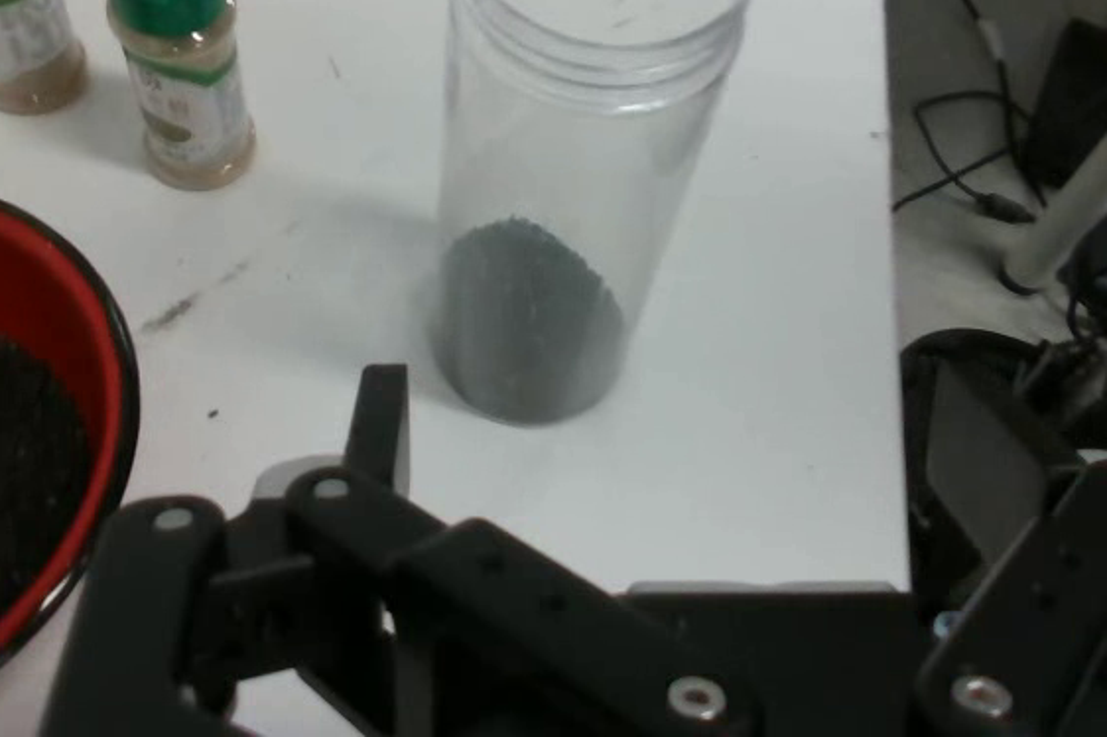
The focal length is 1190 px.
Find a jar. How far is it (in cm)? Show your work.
Pixel: (586, 144)
Edge pixels: (446, 103), (698, 157)
Apparent size = sqrt((698 - 446)^2 + (157 - 103)^2) = 258 px
Real size ≈ 6.2 cm
Depth = focal length * real size / apparent size = 1190 * 6.2 / 258 = 28.6 cm
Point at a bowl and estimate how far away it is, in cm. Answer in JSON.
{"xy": [62, 282], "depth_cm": 33.1}
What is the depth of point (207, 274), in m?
0.400
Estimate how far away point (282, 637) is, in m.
0.131
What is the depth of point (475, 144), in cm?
27.8
